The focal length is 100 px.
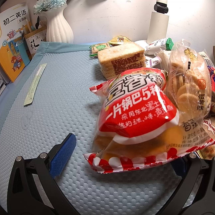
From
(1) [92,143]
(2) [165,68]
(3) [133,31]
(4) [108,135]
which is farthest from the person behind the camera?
(3) [133,31]

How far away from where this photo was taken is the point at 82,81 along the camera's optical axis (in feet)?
0.547

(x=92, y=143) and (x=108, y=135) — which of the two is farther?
(x=92, y=143)

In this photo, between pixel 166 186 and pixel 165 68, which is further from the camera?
pixel 165 68

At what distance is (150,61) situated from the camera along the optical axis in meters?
0.159

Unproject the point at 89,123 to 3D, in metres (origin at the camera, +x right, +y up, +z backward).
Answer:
(-0.022, -0.020, -0.121)

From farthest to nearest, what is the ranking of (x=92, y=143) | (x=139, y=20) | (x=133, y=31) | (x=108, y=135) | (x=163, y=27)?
(x=133, y=31)
(x=139, y=20)
(x=163, y=27)
(x=92, y=143)
(x=108, y=135)

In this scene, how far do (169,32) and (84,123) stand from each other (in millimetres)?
371

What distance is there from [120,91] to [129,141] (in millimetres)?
33

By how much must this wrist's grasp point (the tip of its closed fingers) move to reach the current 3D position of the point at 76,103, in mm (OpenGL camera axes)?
(-57, 39, -11)

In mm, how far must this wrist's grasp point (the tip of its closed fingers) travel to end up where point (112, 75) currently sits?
89

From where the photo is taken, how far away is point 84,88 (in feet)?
0.517

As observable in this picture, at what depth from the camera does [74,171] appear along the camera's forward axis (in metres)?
0.089

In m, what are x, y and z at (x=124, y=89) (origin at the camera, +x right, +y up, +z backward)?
(0.011, 0.012, -0.065)

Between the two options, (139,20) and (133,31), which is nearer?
(139,20)

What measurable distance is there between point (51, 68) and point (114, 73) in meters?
0.164

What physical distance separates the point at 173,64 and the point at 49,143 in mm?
160

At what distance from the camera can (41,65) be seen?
219mm

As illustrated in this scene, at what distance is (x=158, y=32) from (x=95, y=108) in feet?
0.773

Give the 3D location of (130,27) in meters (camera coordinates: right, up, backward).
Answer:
(0.069, 0.261, -0.248)

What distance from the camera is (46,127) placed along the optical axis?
0.122 meters

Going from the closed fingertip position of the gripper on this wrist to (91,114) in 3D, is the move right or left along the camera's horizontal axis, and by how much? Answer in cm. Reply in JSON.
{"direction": "left", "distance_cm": 3.2}

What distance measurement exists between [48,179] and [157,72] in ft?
0.359

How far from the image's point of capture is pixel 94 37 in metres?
0.298

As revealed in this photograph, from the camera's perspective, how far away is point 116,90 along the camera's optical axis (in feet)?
0.231

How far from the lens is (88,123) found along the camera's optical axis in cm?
12.2

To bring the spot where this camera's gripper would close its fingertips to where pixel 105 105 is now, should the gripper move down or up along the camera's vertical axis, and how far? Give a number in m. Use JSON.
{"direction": "up", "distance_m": 0.035}
